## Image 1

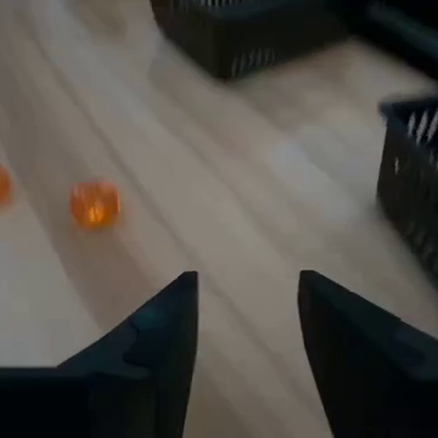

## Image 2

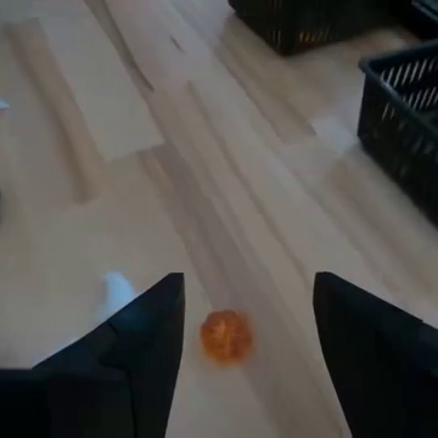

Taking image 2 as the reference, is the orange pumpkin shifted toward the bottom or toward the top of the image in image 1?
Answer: Toward the top
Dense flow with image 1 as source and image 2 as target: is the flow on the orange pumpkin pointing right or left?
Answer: Right
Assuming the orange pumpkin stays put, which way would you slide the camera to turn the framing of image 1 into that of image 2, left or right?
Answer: Left
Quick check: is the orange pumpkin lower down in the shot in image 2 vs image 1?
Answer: Yes
